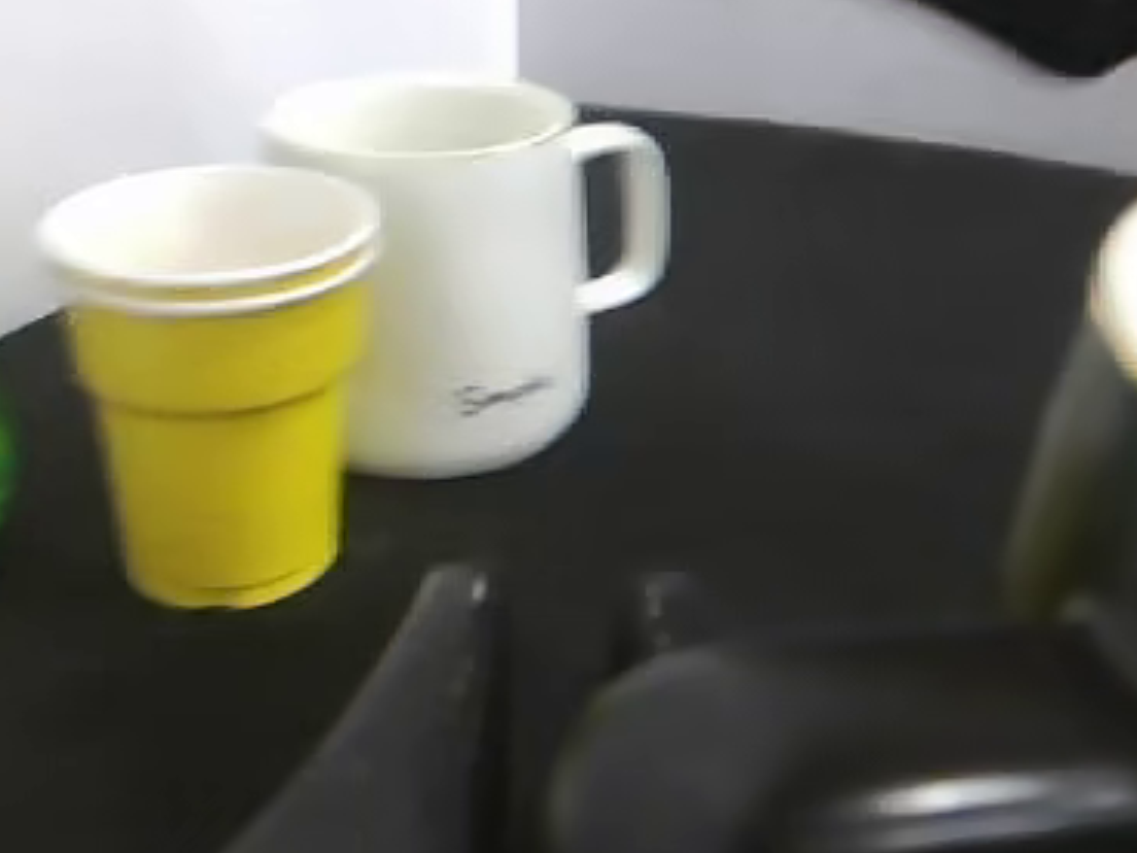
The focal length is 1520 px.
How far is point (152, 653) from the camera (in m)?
0.329
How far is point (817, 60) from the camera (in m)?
0.724
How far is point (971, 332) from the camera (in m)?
0.492
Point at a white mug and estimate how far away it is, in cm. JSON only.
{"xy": [471, 384], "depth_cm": 39.6}
